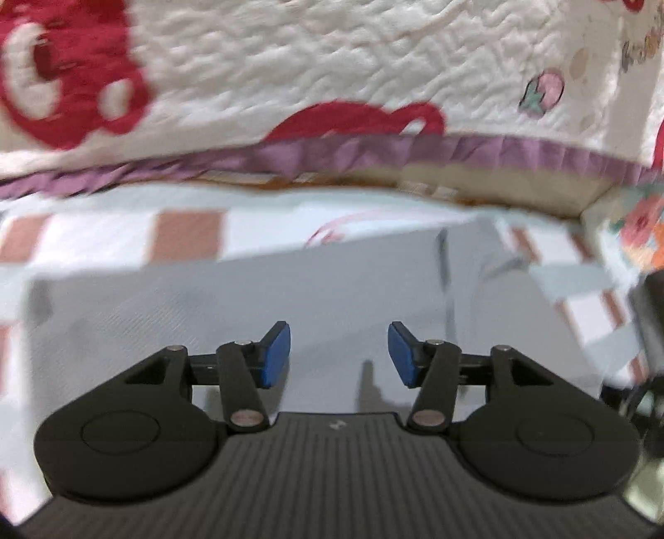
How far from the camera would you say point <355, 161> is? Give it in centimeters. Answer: approx. 34.3 centimeters
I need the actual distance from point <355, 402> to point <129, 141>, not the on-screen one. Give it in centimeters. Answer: approx. 32.1 centimeters
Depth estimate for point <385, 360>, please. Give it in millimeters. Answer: approx. 212 millimeters
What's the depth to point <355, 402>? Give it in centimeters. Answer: approx. 18.6 centimeters
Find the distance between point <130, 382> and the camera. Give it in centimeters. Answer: approx. 6.7 centimeters
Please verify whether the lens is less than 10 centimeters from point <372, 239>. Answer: no
